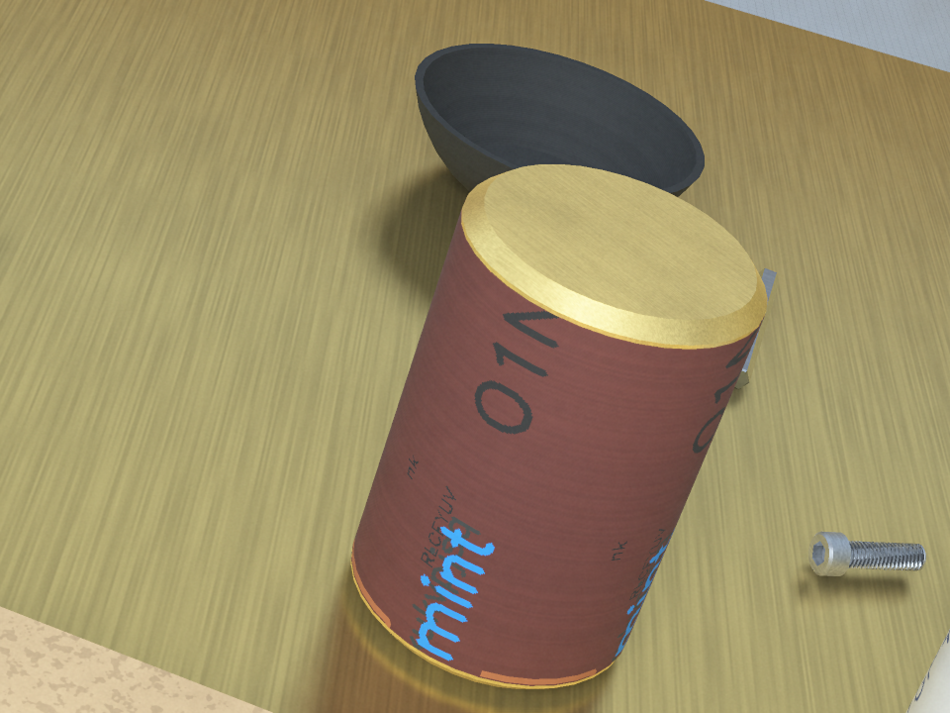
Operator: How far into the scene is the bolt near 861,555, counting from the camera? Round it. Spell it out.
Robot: sixty centimetres
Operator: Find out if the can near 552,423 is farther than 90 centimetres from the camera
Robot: no
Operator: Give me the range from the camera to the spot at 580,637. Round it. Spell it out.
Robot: fifty-one centimetres
